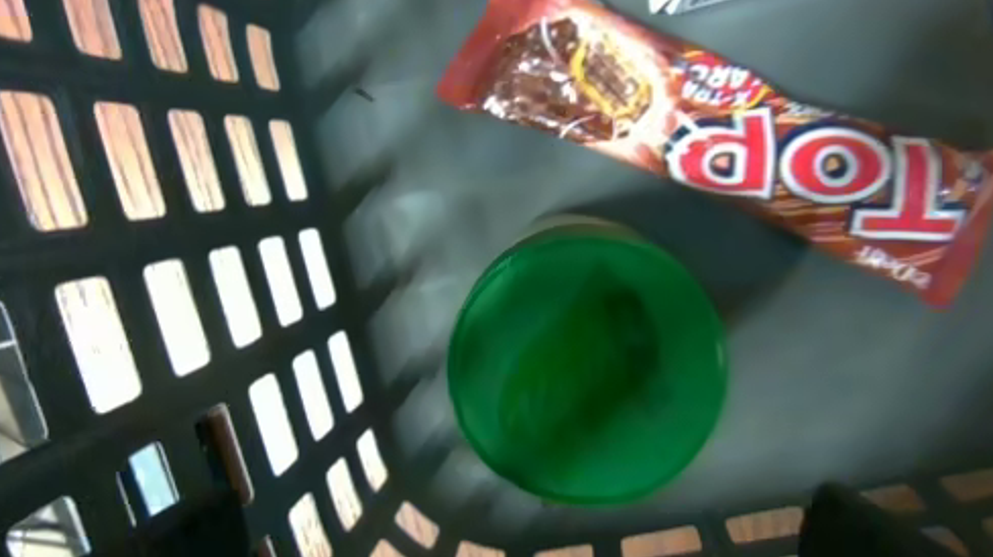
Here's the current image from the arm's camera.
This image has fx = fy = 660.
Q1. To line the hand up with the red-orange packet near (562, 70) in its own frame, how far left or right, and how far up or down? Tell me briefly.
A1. You'd move 1.3 cm right and 4.1 cm up.

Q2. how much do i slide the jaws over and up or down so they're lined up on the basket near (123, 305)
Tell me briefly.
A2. Just 8.3 cm left and 0.8 cm up.

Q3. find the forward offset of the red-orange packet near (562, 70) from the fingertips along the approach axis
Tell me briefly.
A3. 15.3 cm more.

